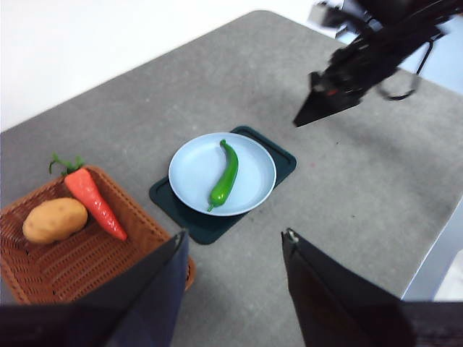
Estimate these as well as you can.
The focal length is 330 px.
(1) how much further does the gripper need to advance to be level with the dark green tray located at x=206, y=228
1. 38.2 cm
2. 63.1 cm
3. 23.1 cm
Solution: 1
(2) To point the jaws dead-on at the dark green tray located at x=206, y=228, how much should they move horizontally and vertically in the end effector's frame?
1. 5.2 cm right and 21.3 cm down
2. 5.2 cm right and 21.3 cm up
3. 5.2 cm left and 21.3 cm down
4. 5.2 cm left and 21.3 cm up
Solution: 3
